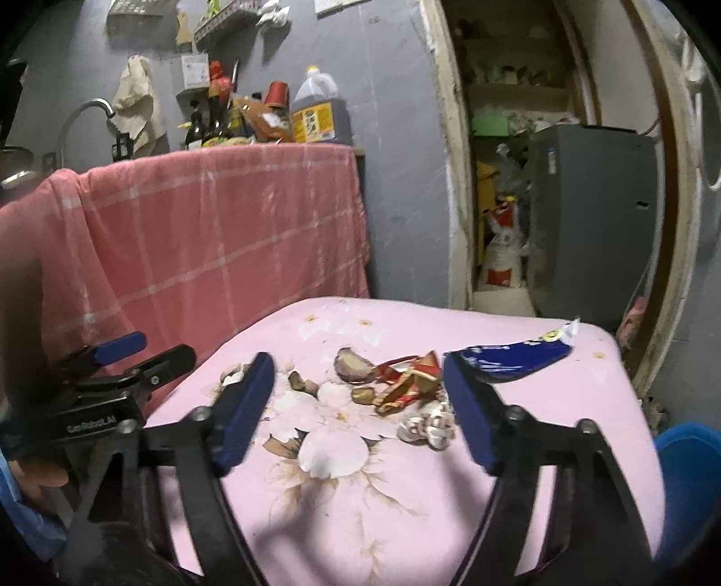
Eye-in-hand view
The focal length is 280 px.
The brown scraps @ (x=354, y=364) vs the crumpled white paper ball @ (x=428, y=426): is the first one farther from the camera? Yep.
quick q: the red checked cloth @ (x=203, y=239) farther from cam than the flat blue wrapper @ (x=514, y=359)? Yep.
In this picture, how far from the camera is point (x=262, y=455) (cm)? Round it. 16
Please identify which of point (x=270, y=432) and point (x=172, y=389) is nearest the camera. point (x=270, y=432)
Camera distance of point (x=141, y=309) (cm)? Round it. 23
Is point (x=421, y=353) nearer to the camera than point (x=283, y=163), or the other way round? point (x=421, y=353)
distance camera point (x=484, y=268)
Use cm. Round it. 146
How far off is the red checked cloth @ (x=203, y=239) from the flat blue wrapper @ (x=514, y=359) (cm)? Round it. 35
